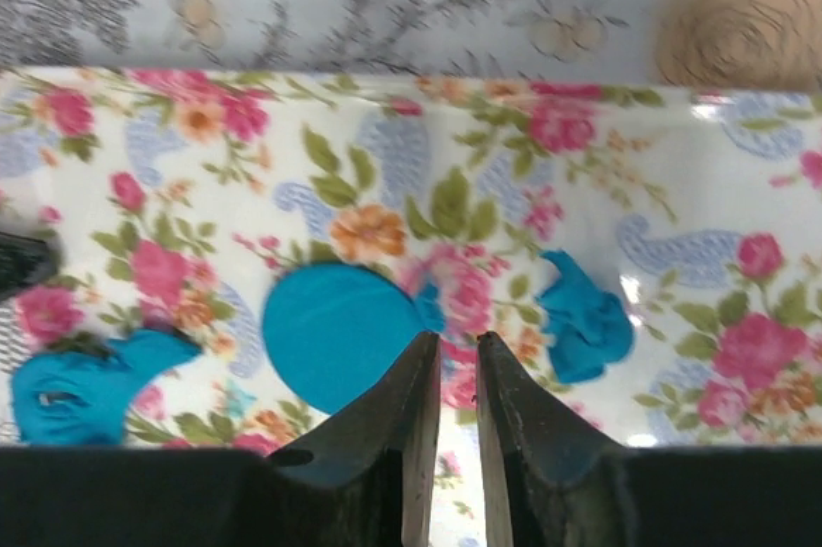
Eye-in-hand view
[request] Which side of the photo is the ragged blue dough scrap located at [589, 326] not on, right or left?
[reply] Left
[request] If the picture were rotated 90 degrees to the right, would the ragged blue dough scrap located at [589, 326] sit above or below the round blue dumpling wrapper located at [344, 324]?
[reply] Below
